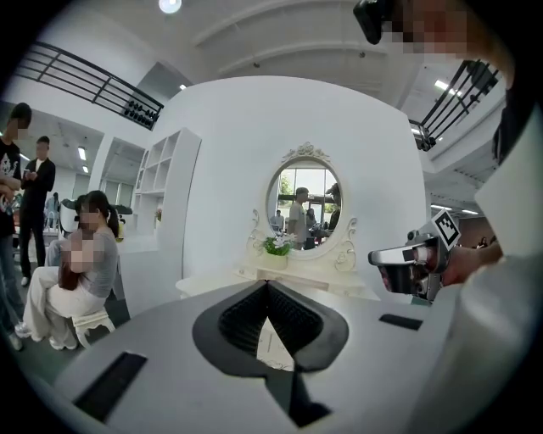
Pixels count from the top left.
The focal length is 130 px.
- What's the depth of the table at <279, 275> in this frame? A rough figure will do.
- 0.66 metres.
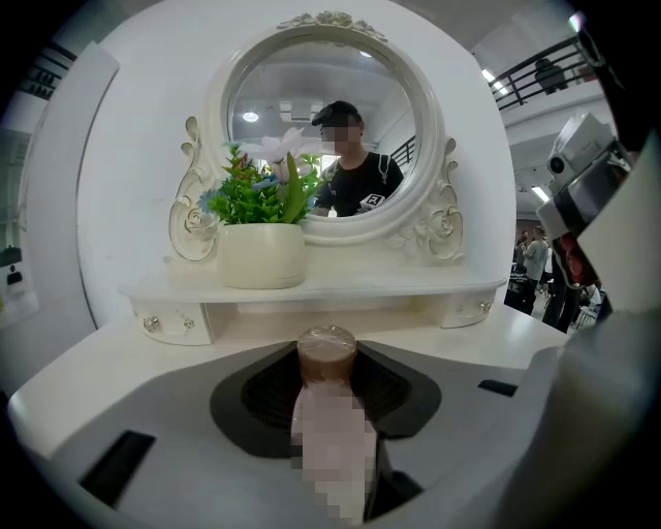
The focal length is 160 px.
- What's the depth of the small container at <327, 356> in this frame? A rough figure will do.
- 0.08 metres.
